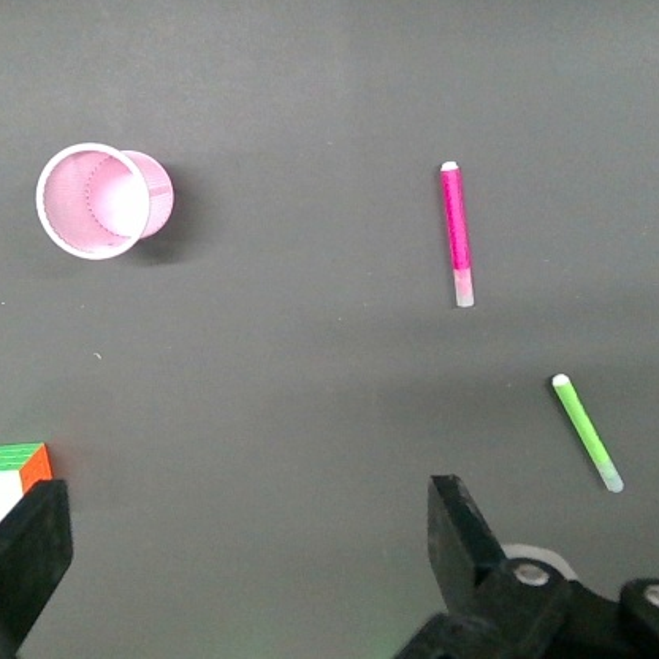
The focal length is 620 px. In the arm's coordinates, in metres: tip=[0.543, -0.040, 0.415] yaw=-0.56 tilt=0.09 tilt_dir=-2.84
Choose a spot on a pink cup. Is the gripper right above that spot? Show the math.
Pink cup: pixel (102, 201)
Going straight down, the gripper lands at: (305, 282)
Error right in the image: about -0.180 m
Error up in the image: about 0.078 m
Image right, in the arm's axes = (cos(yaw), sin(yaw)) = (cos(-0.56), sin(-0.56)) = (0.847, -0.531)
Image up, in the arm's axes = (-sin(yaw), cos(yaw)) = (0.531, 0.847)
Move = error right * image right + error up * image up = -0.180 * (0.847, -0.531) + 0.078 * (0.531, 0.847) = (-0.111, 0.162) m
New position = tip + move = (0.543, -0.040) + (-0.111, 0.162) = (0.432, 0.122) m
Length of the move = sqrt((-0.111)^2 + 0.162^2) = 0.196 m
Lined up (within 0.02 m)? 0.196 >= 0.02, so no
